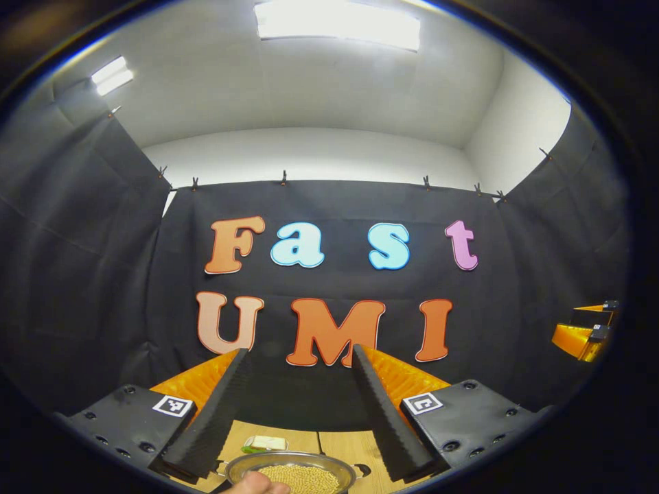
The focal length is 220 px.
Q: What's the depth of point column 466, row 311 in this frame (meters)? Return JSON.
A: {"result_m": 0.792}
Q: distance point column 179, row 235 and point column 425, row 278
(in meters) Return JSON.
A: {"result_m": 1.210}
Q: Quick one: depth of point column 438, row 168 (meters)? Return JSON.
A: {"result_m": 2.042}
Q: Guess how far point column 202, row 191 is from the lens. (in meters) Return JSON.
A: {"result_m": 1.148}
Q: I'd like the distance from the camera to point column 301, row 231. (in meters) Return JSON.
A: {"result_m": 0.990}
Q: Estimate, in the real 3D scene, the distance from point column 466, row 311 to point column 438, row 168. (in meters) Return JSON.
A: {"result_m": 1.874}
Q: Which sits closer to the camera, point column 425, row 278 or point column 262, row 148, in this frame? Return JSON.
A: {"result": "point column 425, row 278"}
